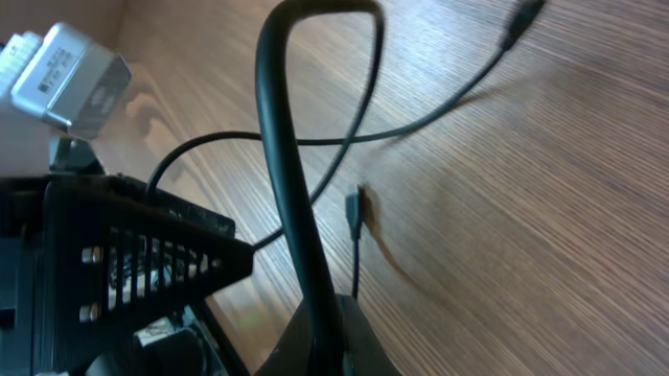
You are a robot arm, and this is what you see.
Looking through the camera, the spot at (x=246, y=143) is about 41.9 cm away.
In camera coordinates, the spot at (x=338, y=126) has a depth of 33.9 cm.
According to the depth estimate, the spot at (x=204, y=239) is 13.7 cm from the camera.
